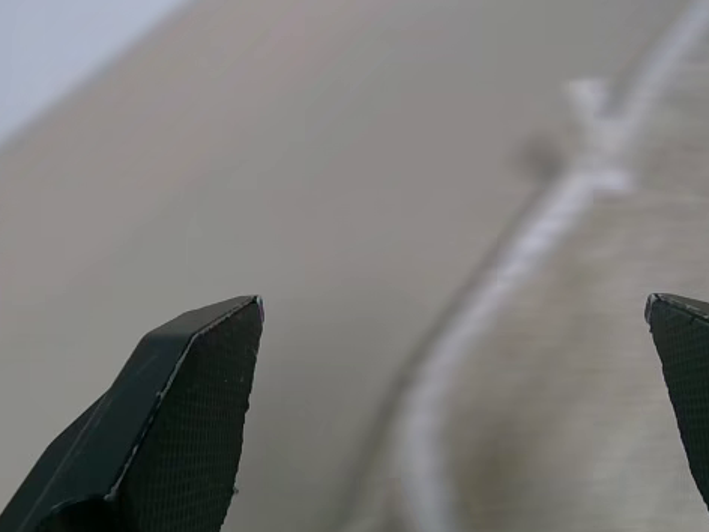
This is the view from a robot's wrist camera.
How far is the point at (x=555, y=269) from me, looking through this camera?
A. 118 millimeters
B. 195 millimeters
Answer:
B. 195 millimeters
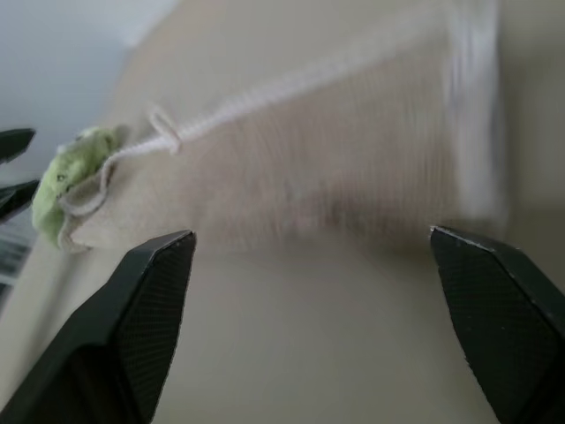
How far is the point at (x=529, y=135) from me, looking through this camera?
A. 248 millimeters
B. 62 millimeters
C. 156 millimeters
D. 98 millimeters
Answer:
D. 98 millimeters
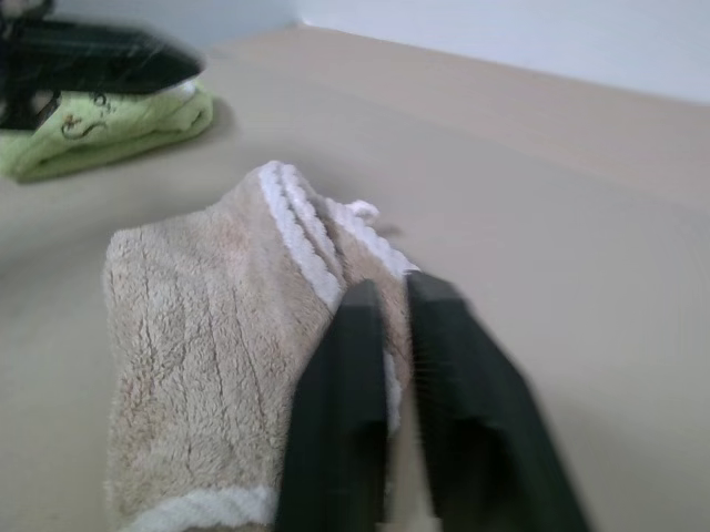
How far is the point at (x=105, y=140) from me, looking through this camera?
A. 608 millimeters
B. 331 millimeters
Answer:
B. 331 millimeters
